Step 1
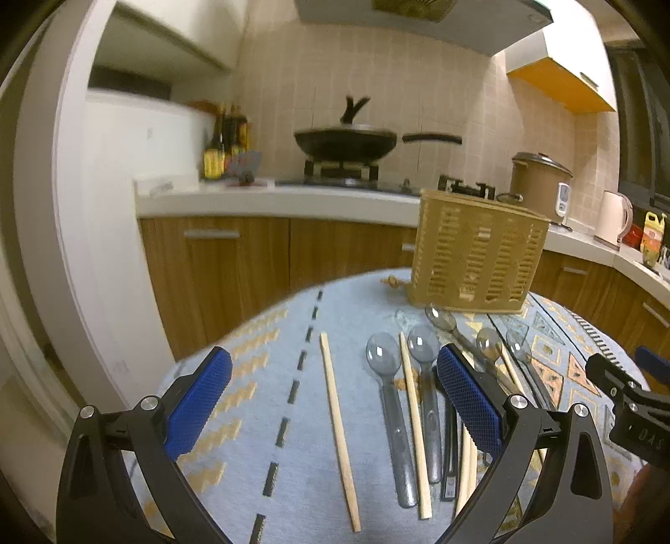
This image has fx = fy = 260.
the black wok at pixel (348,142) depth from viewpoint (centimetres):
60.7
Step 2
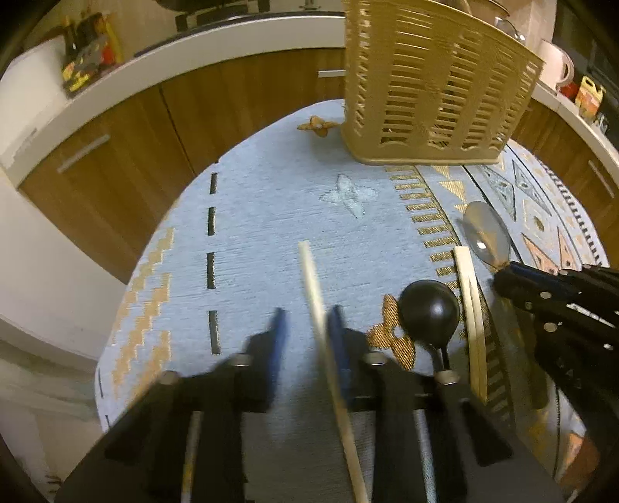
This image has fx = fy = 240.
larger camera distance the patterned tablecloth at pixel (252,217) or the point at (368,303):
patterned tablecloth at pixel (252,217)
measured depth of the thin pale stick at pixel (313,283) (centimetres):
14.0
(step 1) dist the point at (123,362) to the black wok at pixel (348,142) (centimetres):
80.0
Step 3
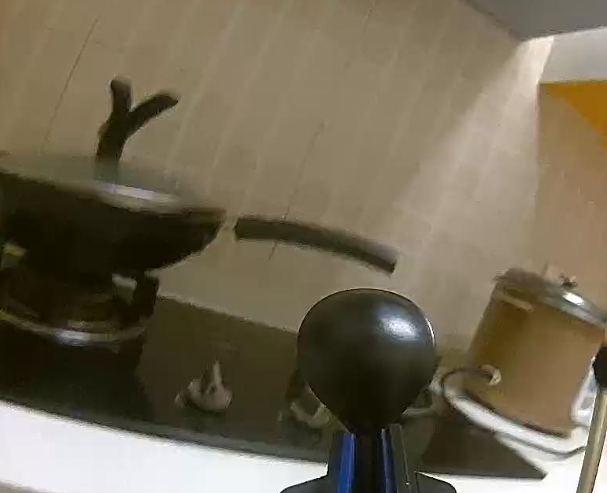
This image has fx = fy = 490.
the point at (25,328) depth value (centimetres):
41.4
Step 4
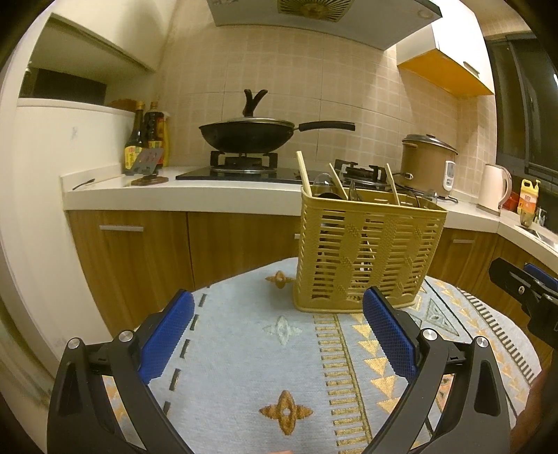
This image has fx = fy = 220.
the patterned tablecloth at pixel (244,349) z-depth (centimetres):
19.8
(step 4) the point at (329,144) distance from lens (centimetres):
93.9
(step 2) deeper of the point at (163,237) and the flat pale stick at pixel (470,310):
point at (163,237)
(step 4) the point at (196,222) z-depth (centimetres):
42.6
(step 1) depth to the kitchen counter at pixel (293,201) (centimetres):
46.9
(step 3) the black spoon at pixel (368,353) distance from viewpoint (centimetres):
12.1
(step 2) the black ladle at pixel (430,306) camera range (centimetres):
12.1
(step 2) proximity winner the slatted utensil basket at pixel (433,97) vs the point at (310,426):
point at (310,426)
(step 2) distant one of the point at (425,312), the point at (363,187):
point at (363,187)
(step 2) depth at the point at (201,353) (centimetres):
12.2
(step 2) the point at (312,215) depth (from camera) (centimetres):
16.3
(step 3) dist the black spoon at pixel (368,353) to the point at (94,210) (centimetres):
34.7
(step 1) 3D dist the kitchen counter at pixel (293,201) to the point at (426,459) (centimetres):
45.0
